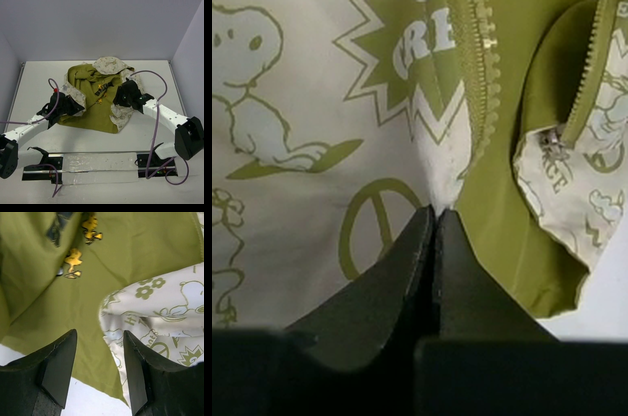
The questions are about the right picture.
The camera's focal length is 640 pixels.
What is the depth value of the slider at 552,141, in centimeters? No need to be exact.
33
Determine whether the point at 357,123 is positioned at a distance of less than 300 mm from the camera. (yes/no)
Yes
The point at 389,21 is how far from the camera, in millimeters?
166
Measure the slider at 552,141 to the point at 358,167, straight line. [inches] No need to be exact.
7
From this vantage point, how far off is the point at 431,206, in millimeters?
141
